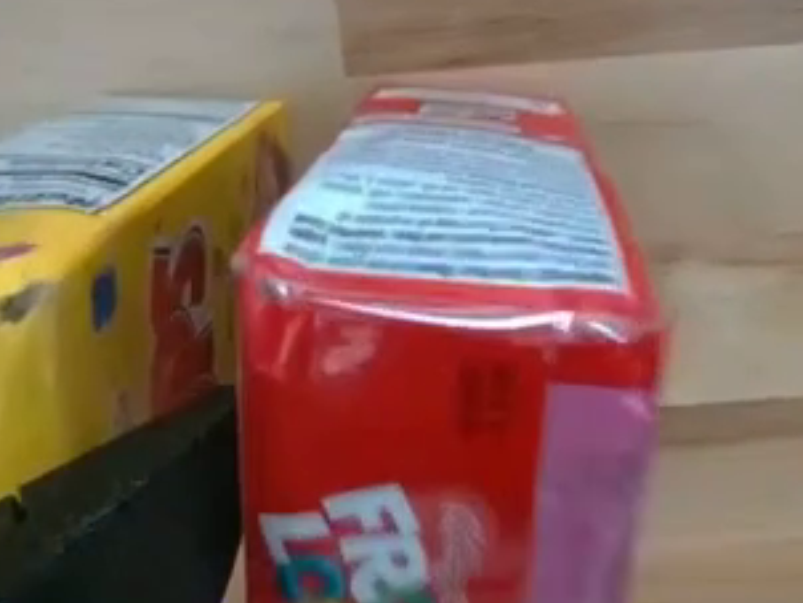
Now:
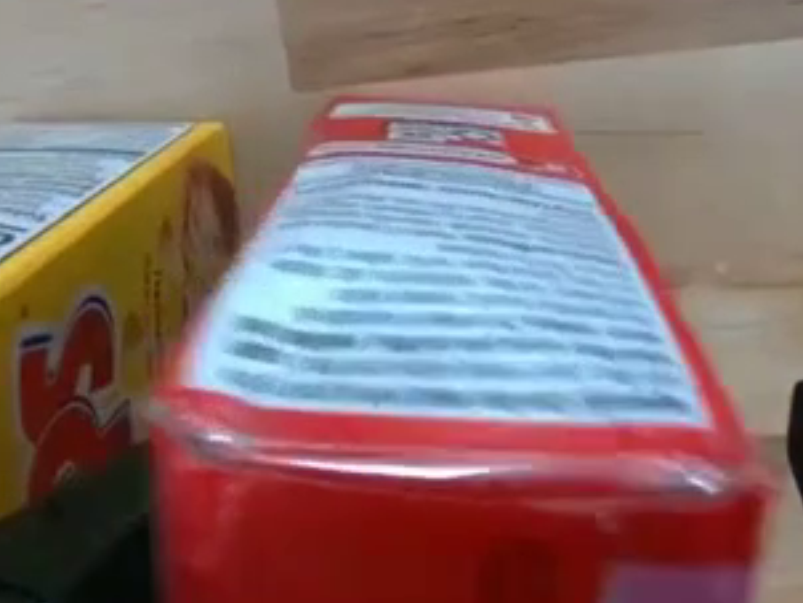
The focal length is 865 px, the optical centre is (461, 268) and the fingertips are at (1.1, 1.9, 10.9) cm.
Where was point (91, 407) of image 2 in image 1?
[190, 318]
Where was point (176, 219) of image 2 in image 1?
[251, 174]
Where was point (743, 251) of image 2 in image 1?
[732, 229]
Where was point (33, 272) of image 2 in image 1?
[163, 196]
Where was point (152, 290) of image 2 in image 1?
[232, 230]
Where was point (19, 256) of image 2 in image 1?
[154, 183]
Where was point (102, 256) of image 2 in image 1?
[203, 195]
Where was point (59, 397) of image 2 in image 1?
[173, 301]
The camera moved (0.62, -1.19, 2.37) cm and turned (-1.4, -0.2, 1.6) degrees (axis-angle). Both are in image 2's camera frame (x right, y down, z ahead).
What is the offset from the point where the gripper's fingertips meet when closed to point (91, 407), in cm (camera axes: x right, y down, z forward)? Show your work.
Match in image 1: (190, 318)
Lens distortion: small
Corrected for the turn = (190, 318) rotated by (1.4, 0.2, -1.6) degrees = (195, 304)
Parallax in x = 195 − 91 = 104 px
Pixels from centre = 195 − 461 = -266 px
Depth = (focal length × move right − pixels from centre × move ahead) / parallax = (865 × 0.62 − (-266) × 2.37) / 104 = (536.3 − (-630.42)) / 104 = 1166.72 / 104 = 11.2 cm
Right of the camera = (x − centre x) × depth / focal length = (91 − 461) × 11.2 / 865 = -4.8 cm
Down from the camera = (y − centre y) × depth / focal length = (407 − 268) × 11.2 / 865 = 1.8 cm
From the fingertips = (right, down, depth) − fingertips = (-4.8, 1.8, 11.2) − (1.1, 1.9, 10.9) = (-5.9, -0.1, 0.3) cm
Between the fingers? no
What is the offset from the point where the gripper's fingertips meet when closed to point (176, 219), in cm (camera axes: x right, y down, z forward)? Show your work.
Match in image 1: (251, 174)
Lens distortion: small
Corrected for the turn = (251, 174) rotated by (1.4, 0.2, -1.6) degrees = (251, 159)
Parallax in x = 251 − 176 = 75 px
Pixels from centre = 251 − 461 = -210 px
Depth = (focal length × move right − pixels from centre × move ahead) / parallax = (865 × 0.62 − (-210) × 2.37) / 75 = (536.3 − (-497.7)) / 75 = 1034 / 75 = 13.8 cm
Right of the camera = (x − centre x) × depth / focal length = (176 − 461) × 13.8 / 865 = -4.5 cm
Down from the camera = (y − centre y) × depth / focal length = (219 − 268) × 13.8 / 865 = -0.8 cm
From the fingertips = (right, down, depth) − fingertips = (-4.5, -0.8, 13.8) − (1.1, 1.9, 10.9) = (-5.6, -2.7, 2.9) cm
Between the fingers? no
